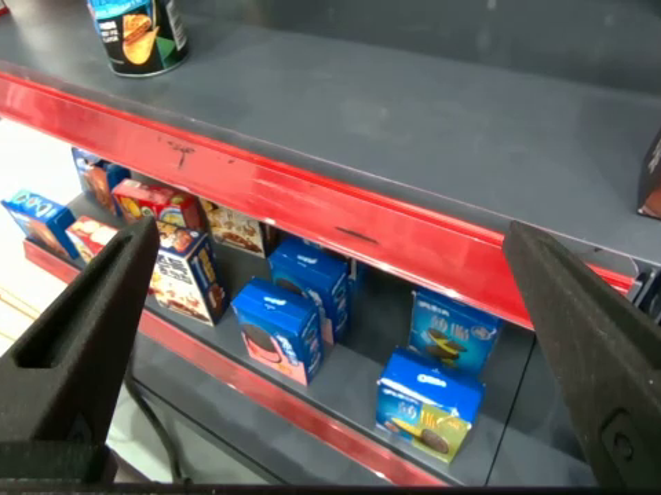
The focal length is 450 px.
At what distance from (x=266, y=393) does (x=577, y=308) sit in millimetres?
565

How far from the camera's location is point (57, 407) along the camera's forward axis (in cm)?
6.7

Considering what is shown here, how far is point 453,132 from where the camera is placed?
27.6cm

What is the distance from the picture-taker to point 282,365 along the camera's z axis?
22.82 inches

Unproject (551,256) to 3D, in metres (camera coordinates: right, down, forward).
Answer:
(0.052, 0.002, 0.108)

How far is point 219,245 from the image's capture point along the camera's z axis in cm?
75.8

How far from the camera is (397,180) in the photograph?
0.816ft

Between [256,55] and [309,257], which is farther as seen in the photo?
[309,257]

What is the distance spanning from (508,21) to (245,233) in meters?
0.474

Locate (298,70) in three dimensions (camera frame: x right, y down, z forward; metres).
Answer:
(-0.025, -0.135, 0.340)

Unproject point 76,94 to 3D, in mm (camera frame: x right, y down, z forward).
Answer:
(-204, -124, 347)

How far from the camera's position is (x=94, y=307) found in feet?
0.277

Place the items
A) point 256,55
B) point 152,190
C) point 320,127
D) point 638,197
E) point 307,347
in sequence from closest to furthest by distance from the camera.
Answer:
point 638,197
point 320,127
point 256,55
point 307,347
point 152,190

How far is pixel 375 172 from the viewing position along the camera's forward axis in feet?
0.834

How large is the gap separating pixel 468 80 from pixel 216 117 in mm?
175

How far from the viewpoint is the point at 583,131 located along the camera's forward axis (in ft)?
0.884

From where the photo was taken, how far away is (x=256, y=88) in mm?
325

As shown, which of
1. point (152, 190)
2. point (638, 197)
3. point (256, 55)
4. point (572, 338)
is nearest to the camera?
point (572, 338)

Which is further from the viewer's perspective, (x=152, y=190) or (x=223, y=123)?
(x=152, y=190)

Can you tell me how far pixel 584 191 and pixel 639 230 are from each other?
0.103ft

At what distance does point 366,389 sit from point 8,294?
1142mm

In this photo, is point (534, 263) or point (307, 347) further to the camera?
point (307, 347)

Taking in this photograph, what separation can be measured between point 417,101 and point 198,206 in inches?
19.55
